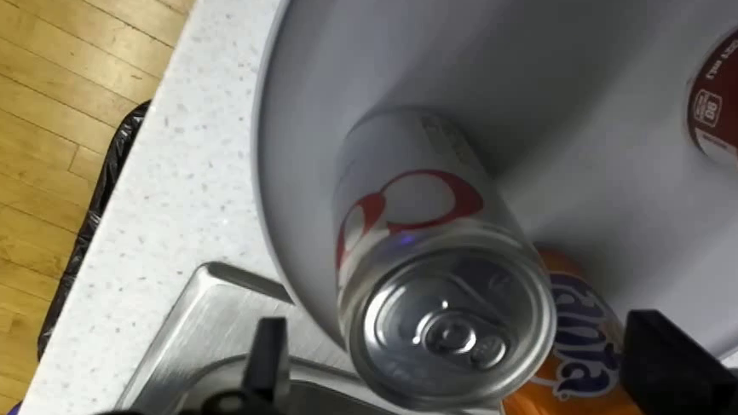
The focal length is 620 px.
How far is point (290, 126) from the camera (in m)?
0.227
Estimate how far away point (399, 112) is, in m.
0.230
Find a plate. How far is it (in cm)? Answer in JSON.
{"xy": [550, 54], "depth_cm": 22.8}
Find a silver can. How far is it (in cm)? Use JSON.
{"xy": [445, 299], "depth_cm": 15.4}
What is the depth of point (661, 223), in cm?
26.9
